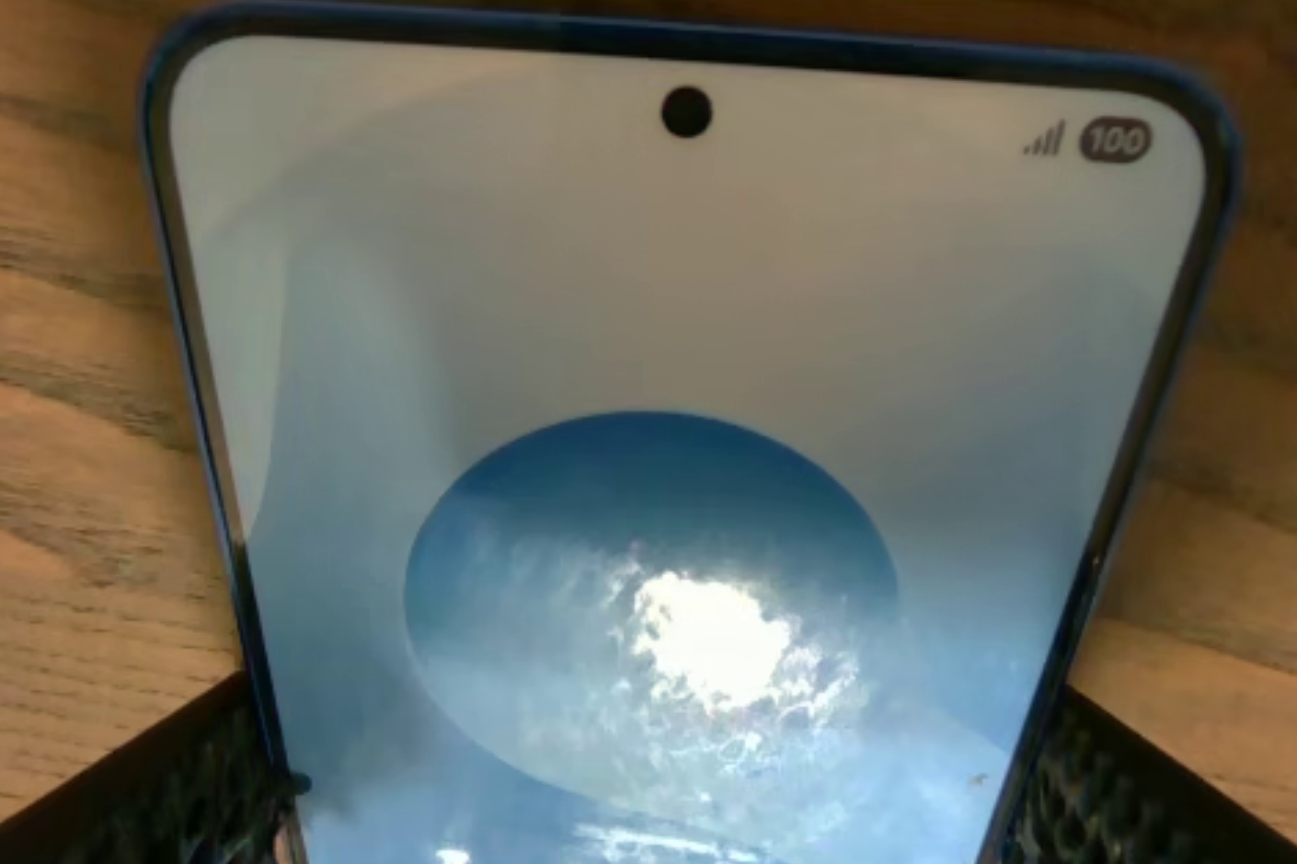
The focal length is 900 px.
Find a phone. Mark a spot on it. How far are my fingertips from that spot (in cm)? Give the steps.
Where the fingertips would meet: pixel (646, 727), depth ≈ 9.5 cm
Phone: pixel (688, 310), depth ≈ 6.8 cm
Ahead = object depth - fingertip depth = 6.8 - 9.5 = -2.7 cm
Right of the fingertips ≈ 0.3 cm
Down from the fingertips ≈ -4.1 cm
Straight-line distance = √(ahead² + right² + down²) = √((-2.7)² + 0.3² + (-4.1)²) = 4.9 cm
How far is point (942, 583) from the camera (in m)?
0.08
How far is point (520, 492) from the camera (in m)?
0.07
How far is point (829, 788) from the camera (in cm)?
8.8
